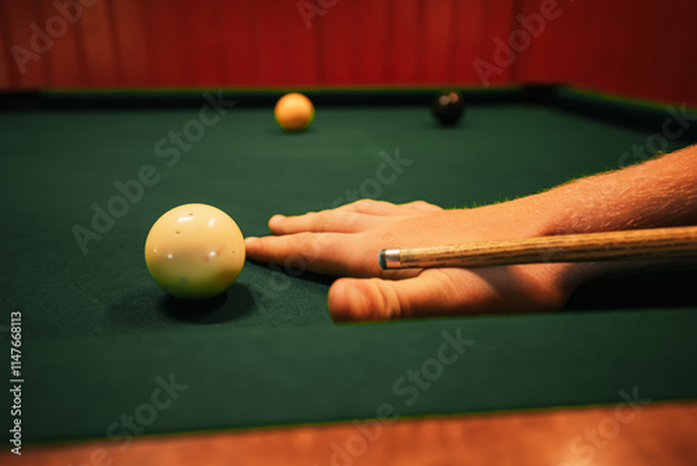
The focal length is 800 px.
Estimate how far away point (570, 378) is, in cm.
32.6
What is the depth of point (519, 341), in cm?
33.8
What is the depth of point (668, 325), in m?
0.34
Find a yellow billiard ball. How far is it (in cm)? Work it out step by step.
Pixel: (194, 251)
Edges: (145, 256), (243, 247)
Span in pixels = √((243 - 145)² + (256 - 247)²) = 98 px
Real span ≈ 5.7 cm
Distance from the camera = focal length · real span / span in pixels = 800 · 5.7 / 98 = 46.5 cm
